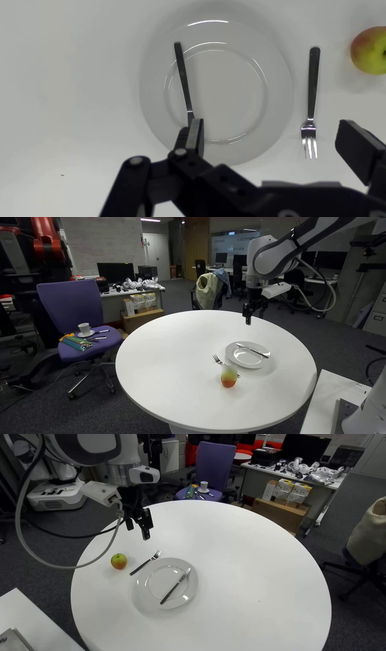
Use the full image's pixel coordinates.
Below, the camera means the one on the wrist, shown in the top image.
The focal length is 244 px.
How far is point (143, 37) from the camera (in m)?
0.407
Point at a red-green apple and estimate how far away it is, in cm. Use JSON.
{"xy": [377, 52], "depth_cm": 32.0}
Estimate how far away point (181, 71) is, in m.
0.391
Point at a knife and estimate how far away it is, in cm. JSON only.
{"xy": [183, 73], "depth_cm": 39.2}
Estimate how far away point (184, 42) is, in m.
0.384
